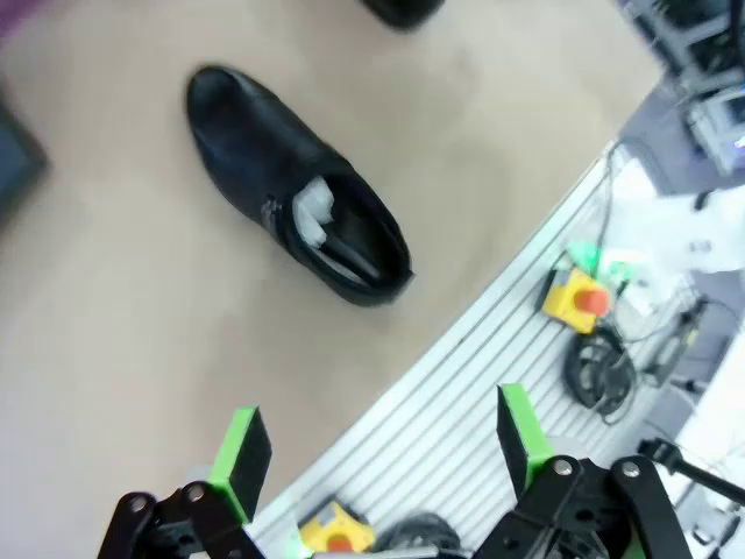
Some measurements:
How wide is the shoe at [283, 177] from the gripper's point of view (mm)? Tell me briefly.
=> Best guess: 82mm.
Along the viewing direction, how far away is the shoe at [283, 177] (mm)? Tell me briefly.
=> Estimated at 303mm.
